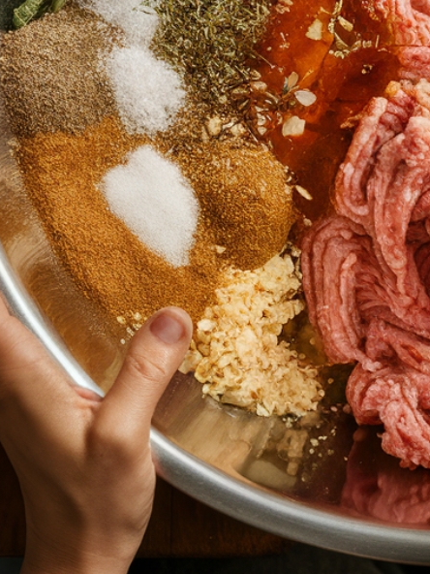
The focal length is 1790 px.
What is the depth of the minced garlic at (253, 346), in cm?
71.1
